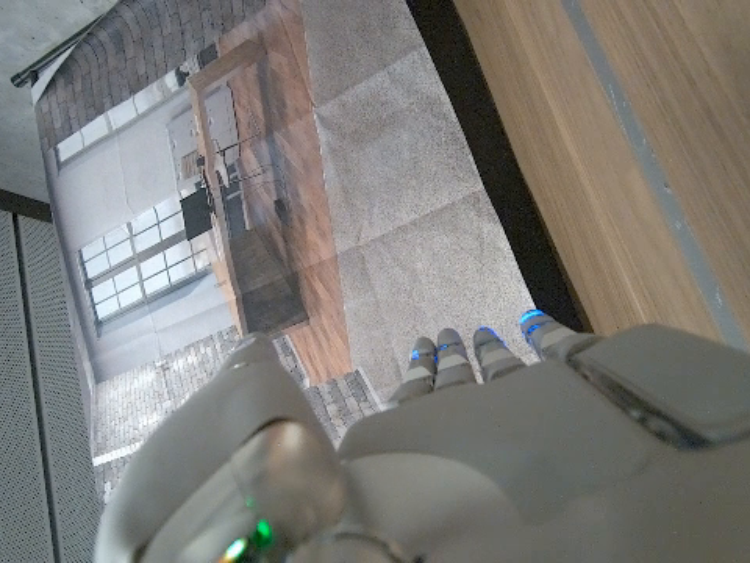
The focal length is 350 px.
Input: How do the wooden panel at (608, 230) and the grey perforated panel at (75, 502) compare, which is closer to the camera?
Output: the wooden panel
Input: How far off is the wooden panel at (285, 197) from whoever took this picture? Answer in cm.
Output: 57.8 centimeters
